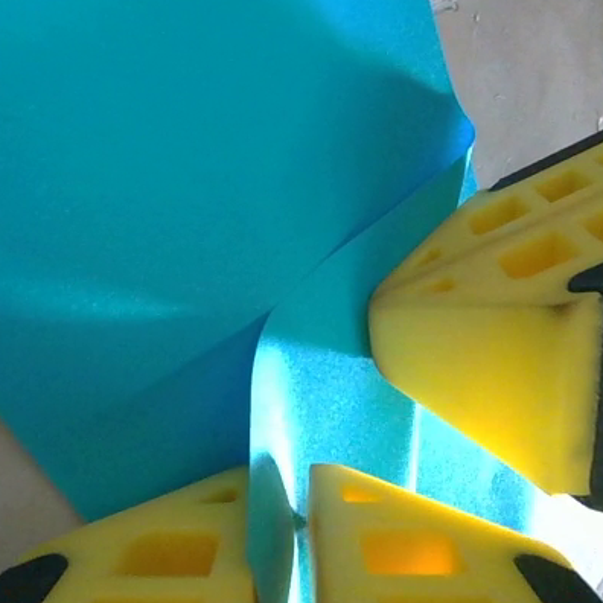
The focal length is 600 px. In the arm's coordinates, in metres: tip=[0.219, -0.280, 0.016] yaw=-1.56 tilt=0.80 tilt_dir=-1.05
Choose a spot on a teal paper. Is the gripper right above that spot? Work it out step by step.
Teal paper: at (99, 125)
Where the gripper would land: (289, 493)
Offset right in the image ≈ -0.028 m
Offset up in the image ≈ 0.054 m
Image right, in the arm's axes = (cos(yaw), sin(yaw)) = (cos(-1.56), sin(-1.56)) = (0.011, -1.000)
Image up, in the arm's axes = (-sin(yaw), cos(yaw)) = (1.000, 0.011)
Move = offset right · image right + offset up · image up = -0.028 · (0.011, -1.000) + 0.054 · (1.000, 0.011) = (0.054, 0.029) m
New position = tip + move = (0.219, -0.280) + (0.054, 0.029) = (0.273, -0.251) m
Distance to move = √(0.054² + 0.029²) = 0.061 m
Lined up (within 0.02 m)? 0.061 ≥ 0.02, so no
